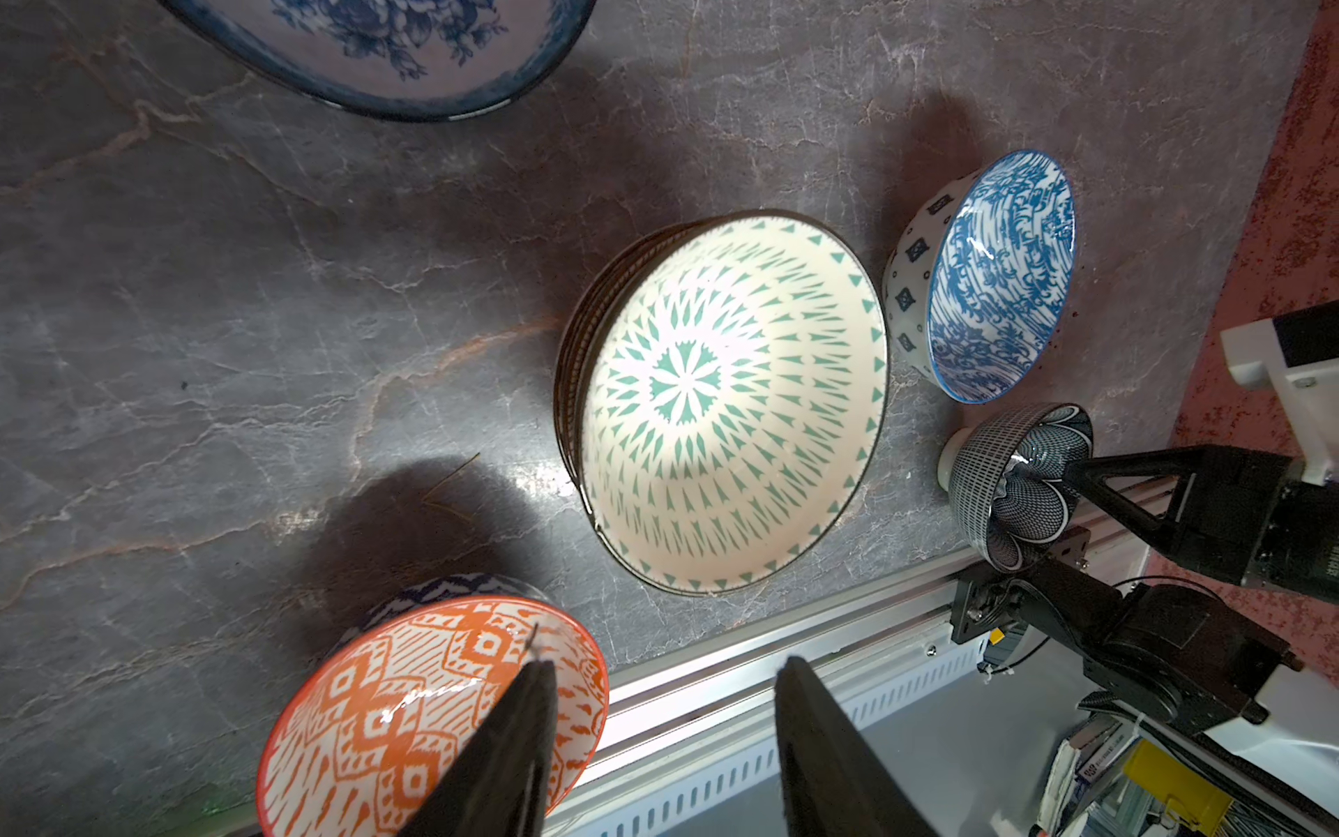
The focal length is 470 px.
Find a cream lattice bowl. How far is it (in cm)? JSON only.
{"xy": [732, 379], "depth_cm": 19.9}
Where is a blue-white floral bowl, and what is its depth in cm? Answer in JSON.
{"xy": [978, 268], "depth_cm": 28.8}
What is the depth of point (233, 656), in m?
0.184
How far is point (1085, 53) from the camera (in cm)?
30.7
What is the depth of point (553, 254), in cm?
19.7
